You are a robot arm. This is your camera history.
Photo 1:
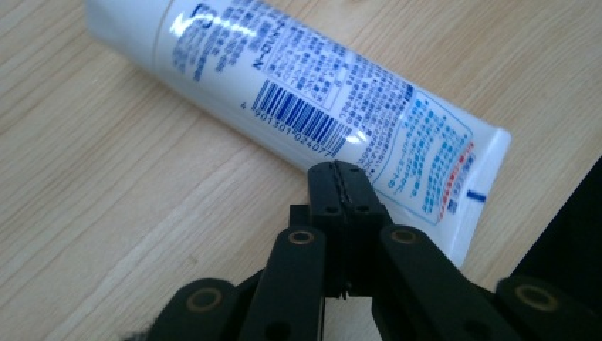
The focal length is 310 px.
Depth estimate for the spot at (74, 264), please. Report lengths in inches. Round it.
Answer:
4 in.
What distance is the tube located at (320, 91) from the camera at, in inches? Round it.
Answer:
4 in.
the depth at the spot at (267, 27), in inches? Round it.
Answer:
4 in.
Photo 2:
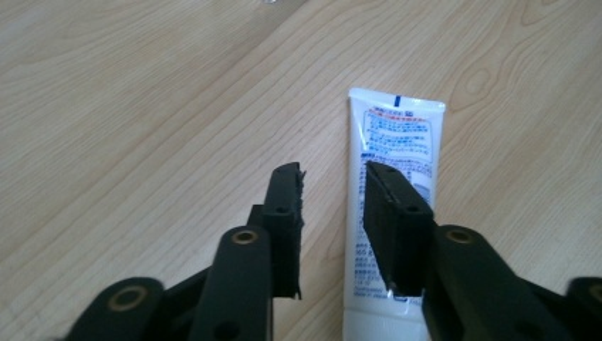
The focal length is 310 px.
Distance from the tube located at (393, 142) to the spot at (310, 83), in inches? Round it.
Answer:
3 in.
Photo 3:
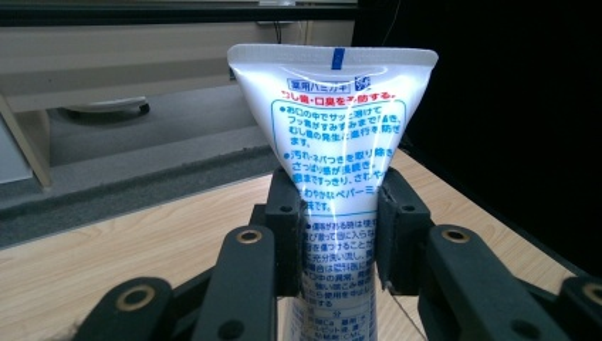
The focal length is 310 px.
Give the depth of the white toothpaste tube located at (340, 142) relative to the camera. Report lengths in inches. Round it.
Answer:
3 in.
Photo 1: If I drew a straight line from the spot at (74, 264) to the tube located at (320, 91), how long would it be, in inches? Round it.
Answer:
4 in.
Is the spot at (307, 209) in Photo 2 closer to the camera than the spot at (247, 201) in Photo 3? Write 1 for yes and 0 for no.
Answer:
1
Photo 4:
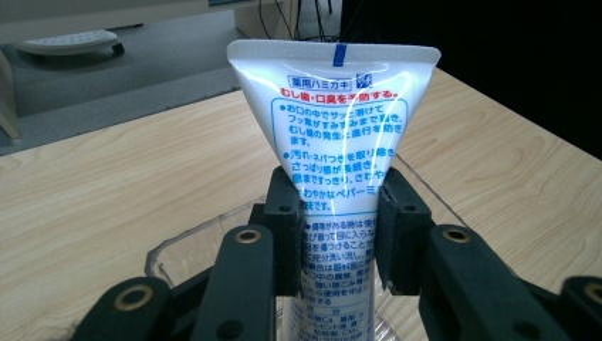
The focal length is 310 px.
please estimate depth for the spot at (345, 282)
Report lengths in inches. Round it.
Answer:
4 in.
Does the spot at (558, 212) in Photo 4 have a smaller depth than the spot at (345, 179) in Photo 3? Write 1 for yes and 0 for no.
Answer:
0
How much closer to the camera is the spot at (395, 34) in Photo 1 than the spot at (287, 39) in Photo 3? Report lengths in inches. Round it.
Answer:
52 in.
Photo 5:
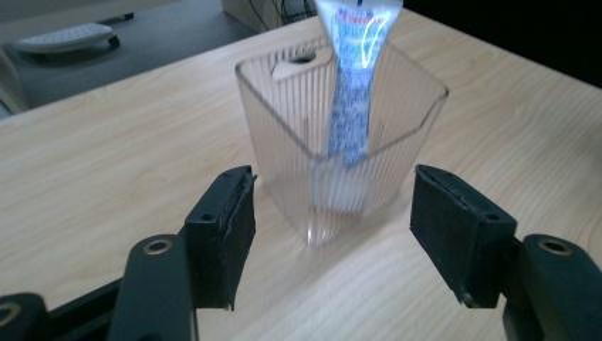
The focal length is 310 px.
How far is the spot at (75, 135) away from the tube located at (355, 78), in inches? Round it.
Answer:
12 in.
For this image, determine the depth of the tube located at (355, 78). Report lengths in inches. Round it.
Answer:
8 in.
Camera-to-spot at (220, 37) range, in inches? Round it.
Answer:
68 in.
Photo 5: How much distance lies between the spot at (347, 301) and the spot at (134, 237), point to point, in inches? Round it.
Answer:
7 in.
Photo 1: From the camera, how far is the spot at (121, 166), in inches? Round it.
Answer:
5 in.
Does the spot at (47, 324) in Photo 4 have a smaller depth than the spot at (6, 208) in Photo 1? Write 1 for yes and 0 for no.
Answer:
0
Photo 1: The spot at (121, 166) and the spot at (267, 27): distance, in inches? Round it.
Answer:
3 in.
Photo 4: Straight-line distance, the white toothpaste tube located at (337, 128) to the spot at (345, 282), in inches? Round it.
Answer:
2 in.
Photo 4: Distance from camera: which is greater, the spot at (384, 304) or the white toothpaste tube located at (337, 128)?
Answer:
The spot at (384, 304).
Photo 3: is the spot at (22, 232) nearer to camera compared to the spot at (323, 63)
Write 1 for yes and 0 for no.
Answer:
0
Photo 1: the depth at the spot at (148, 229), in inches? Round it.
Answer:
5 in.
